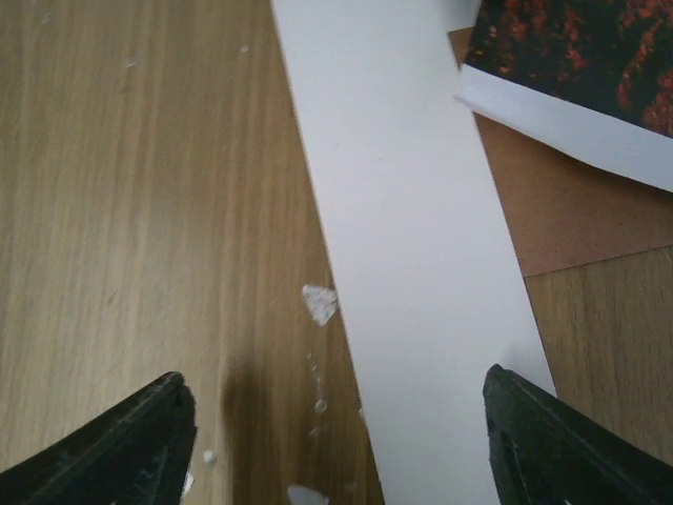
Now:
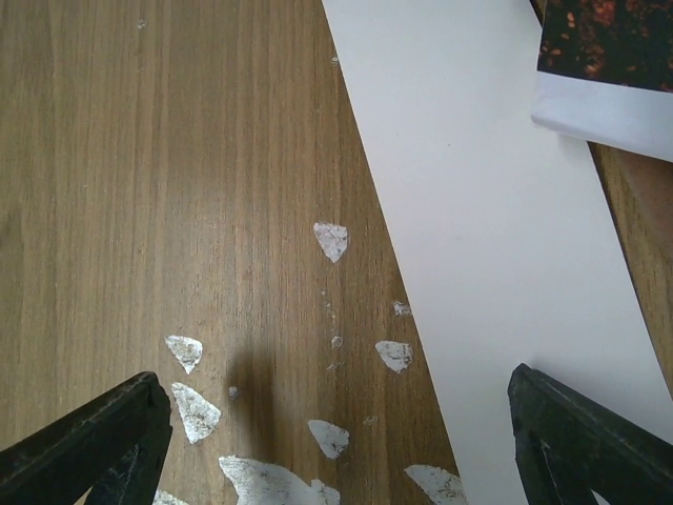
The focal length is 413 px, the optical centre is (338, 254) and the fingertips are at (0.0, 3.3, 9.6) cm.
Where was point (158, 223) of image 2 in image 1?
[134, 272]
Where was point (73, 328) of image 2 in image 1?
[21, 381]
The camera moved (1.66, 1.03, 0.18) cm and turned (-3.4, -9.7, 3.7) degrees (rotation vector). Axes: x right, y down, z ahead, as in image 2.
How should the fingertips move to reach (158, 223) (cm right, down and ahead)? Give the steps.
Same point in image 1: (134, 272)
Lens distortion: small
With the camera's turn undone = (134, 272) rotated by (3.4, 9.7, -3.7) degrees = (216, 257)
Parallax in x = 216 - 158 = 58 px
Pixels from centre = 216 - 338 = -122 px
Depth = (focal length * move right - pixels from centre * move ahead) / parallax = (413 * 1.66 - (-122) * 0.18) / 58 = (685.58 - (-21.96)) / 58 = 707.54 / 58 = 12.2 cm
Right of the camera = (x - centre x) * depth / focal length = (158 - 338) * 12.2 / 413 = -5.3 cm
Down from the camera = (y - centre y) * depth / focal length = (223 - 254) * 12.2 / 413 = -0.9 cm
Offset = (right, down, depth) - fingertips = (-5.3, -0.9, 12.2) - (0.0, 3.3, 9.6) = (-5.3, -4.2, 2.6) cm
Between the fingers? no
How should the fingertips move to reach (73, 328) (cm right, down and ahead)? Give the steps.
Same point in image 1: (21, 381)
Lens distortion: small
With the camera's turn undone = (21, 381) rotated by (3.4, 9.7, -3.7) degrees = (131, 359)
Parallax in x = 131 - 73 = 58 px
Pixels from centre = 131 - 338 = -207 px
Depth = (focal length * move right - pixels from centre * move ahead) / parallax = (413 * 1.66 - (-207) * 0.18) / 58 = (685.58 - (-37.26)) / 58 = 722.84 / 58 = 12.5 cm
Right of the camera = (x - centre x) * depth / focal length = (73 - 338) * 12.5 / 413 = -8.0 cm
Down from the camera = (y - centre y) * depth / focal length = (328 - 254) * 12.5 / 413 = 2.2 cm
Offset = (right, down, depth) - fingertips = (-8.0, 2.2, 12.5) - (0.0, 3.3, 9.6) = (-8.0, -1.1, 2.9) cm
Between the fingers? no
